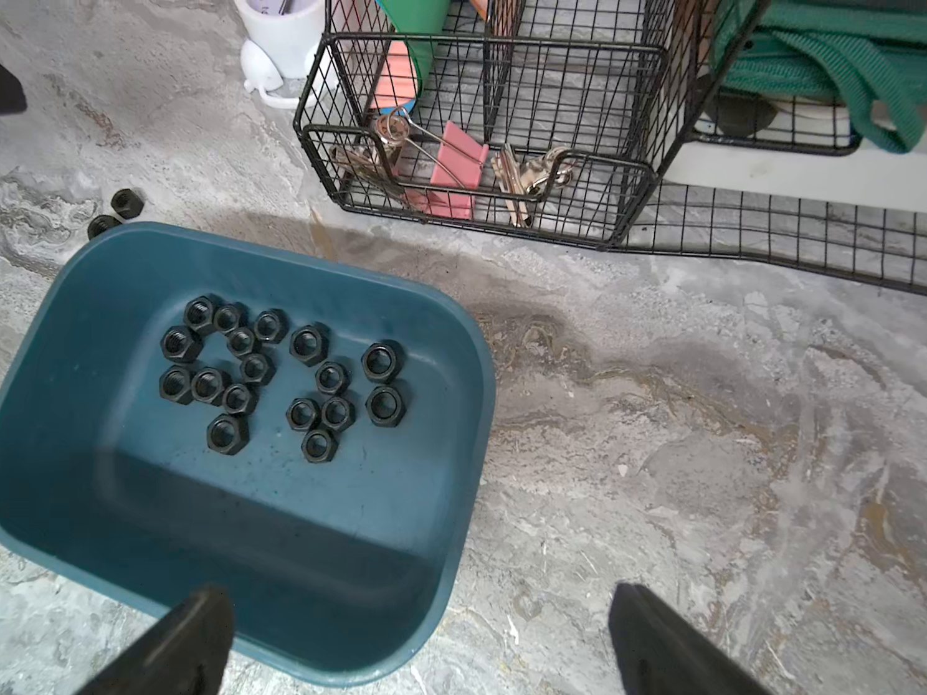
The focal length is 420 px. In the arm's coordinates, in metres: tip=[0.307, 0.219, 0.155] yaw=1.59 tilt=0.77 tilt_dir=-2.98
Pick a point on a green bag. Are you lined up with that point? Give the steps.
Green bag: pixel (831, 53)
Going straight down, the gripper lands at: (454, 563)
Gap right in the picture ≈ 0.145 m
Gap up in the picture ≈ 0.170 m
Picture right, in the arm's axes = (cos(yaw), sin(yaw)) = (cos(1.59), sin(1.59)) = (-0.019, 1.000)
Picture up, in the arm's axes = (-sin(yaw), cos(yaw)) = (-1.000, -0.019)
Move = gap right * picture right + gap up * picture up = 0.145 * (-0.019, 1.000) + 0.170 * (-1.000, -0.019) = (-0.173, 0.142) m
Goal = tip + move = (0.307, 0.219) + (-0.173, 0.142) = (0.134, 0.361) m
Length of the move = sqrt((-0.173)^2 + 0.142^2) = 0.224 m
Lined up (within 0.02 m)? 0.224 >= 0.02, so no
